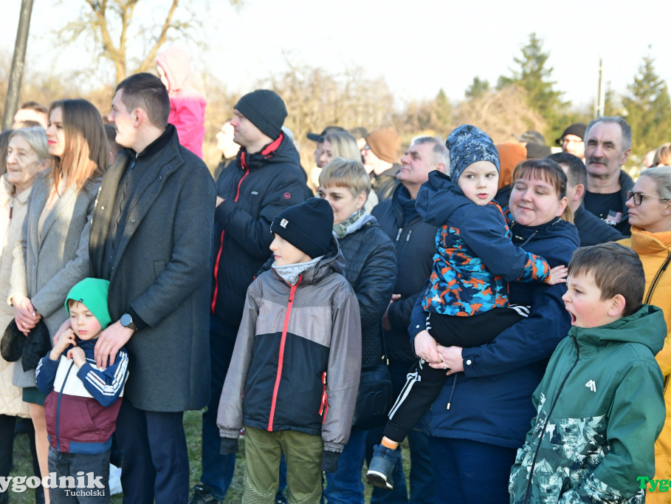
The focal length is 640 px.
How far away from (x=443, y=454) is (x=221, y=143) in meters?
4.53

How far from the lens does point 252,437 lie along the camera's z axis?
3.33 m

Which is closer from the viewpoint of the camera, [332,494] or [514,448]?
[514,448]

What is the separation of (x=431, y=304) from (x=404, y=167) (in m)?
1.63

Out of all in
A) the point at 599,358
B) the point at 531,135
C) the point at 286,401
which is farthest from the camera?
the point at 531,135

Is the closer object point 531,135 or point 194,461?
point 194,461

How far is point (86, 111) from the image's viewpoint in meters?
3.97

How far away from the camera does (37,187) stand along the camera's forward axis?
415 cm

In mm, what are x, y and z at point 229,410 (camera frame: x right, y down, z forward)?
(-542, 809, 3302)

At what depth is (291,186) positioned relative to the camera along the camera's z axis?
4.28 metres

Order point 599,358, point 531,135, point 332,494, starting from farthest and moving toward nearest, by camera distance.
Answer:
point 531,135 → point 332,494 → point 599,358

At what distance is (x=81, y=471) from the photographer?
3.43 m

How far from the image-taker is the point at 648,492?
3082 millimetres

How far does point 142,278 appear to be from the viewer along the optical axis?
3.50 m

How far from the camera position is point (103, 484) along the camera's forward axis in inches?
138

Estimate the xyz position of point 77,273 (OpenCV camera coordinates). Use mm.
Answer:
(-1506, 123, 3800)

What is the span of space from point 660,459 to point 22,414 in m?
3.75

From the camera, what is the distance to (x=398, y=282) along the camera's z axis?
13.2 ft

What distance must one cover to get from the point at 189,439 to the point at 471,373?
3.45 m

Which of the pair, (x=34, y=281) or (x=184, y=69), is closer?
(x=34, y=281)

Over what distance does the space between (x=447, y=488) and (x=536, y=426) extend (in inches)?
24.7

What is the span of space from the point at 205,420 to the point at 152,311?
1.36m

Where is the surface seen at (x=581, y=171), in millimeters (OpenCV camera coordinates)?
(1543, -508, 4009)
